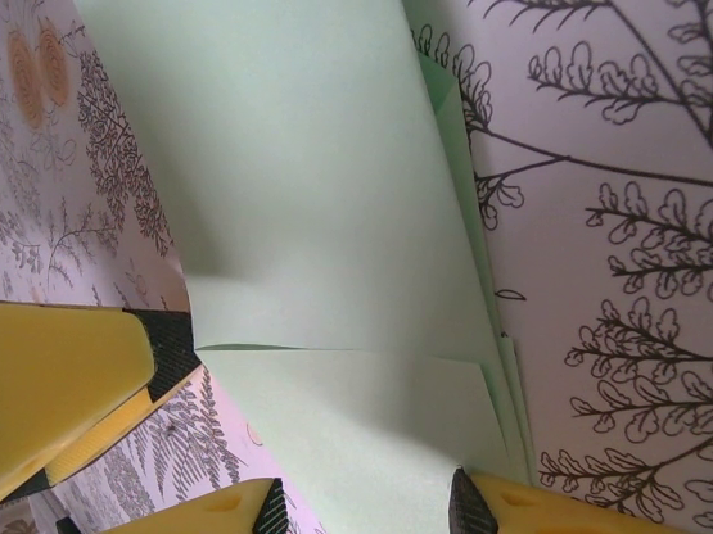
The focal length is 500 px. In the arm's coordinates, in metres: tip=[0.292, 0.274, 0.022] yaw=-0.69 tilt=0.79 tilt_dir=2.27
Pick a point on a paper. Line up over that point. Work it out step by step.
Paper: at (299, 193)
Where the gripper would land: (414, 470)
Offset right in the image ≈ -0.028 m
Offset up in the image ≈ 0.055 m
Image right, in the arm's axes = (cos(yaw), sin(yaw)) = (cos(-0.69), sin(-0.69)) = (0.771, -0.637)
Image up, in the arm's axes = (-sin(yaw), cos(yaw)) = (0.637, 0.771)
Move = offset right * image right + offset up * image up = -0.028 * (0.771, -0.637) + 0.055 * (0.637, 0.771) = (0.013, 0.060) m
Target = tip + move = (0.292, 0.274) + (0.013, 0.060) = (0.305, 0.334) m
Distance to move = sqrt(0.013^2 + 0.060^2) = 0.061 m
Lined up before the move (within 0.02 m)? 0.061 >= 0.02, so no
